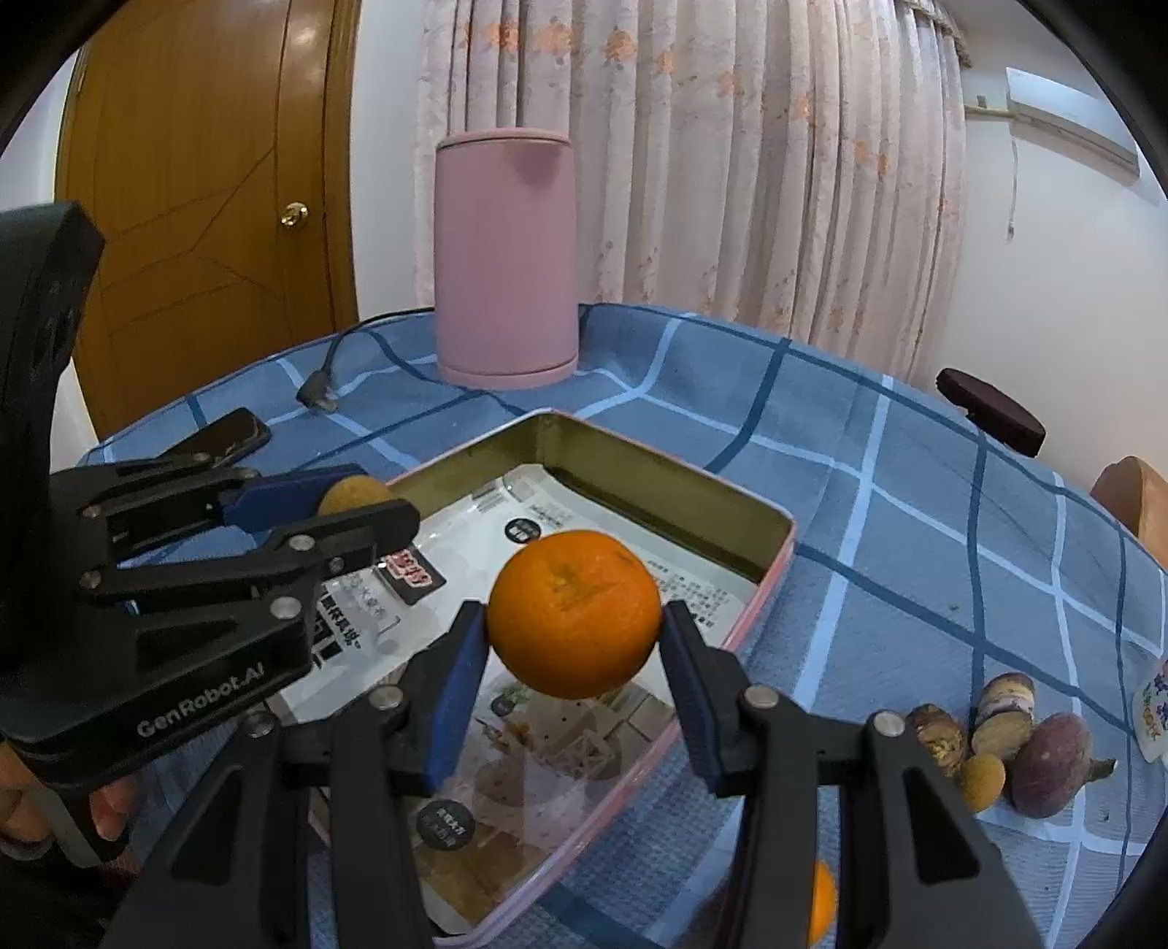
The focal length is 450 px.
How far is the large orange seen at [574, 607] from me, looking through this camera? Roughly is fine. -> The camera is 10 cm from the large orange seen at [574, 607].
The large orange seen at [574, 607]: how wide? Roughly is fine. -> Probably around 4 cm.
